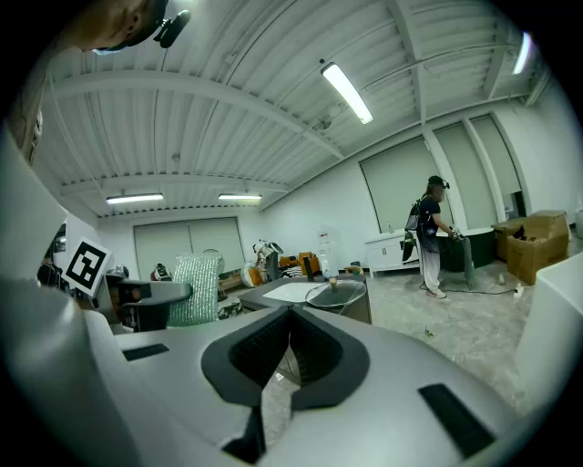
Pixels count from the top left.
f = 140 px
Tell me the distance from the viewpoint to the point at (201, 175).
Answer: 242 centimetres
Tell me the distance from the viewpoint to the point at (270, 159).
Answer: 265 centimetres
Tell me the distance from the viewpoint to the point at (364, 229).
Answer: 301 centimetres
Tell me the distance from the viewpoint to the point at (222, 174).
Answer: 270 centimetres
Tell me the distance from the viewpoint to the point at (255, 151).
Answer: 230 centimetres
